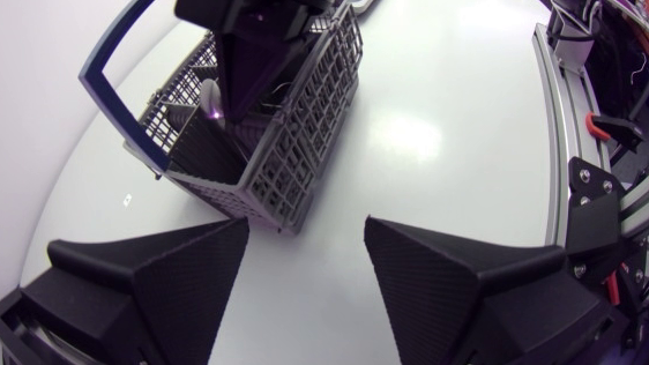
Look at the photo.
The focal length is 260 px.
Q: How far away from the viewer does the surface at (360,162) sit? Measure in millimeters. A rough figure will do. Tell me briefly.
A: 266 millimeters from the camera.
Q: From this vantage point, how far off is the surface at (191,293)? Measure in millimeters. A rough figure will do. Tell me briefly.
A: It's about 57 millimeters away.
Q: Quick one: depth of the basket at (300,132)? Measure in millimeters. A rough figure will do. Tell me briefly.
A: About 194 millimeters.
Q: which is nearer, the surface at (144,16) or the surface at (336,114)
Tell me briefly.
A: Closer: the surface at (336,114)
Q: What's the range from the camera to the surface at (256,340)? Measure in millimeters. A rough figure will do. Tell me briefly.
A: 206 millimeters, roughly.
